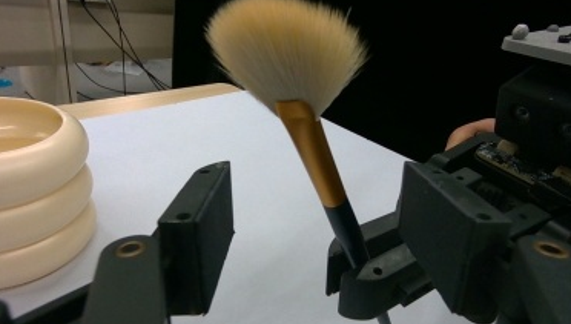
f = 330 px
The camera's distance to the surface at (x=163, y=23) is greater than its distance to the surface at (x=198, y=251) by 134.4 cm.
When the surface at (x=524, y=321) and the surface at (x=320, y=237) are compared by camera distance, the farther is the surface at (x=320, y=237).
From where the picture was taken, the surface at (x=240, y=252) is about 34.0 cm away.
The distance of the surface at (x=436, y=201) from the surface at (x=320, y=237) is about 25.9 cm.
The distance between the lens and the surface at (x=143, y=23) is 137.6 cm.
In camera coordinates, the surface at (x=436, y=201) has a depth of 8.3 cm.
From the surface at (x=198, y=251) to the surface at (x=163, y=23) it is 155.7 cm.
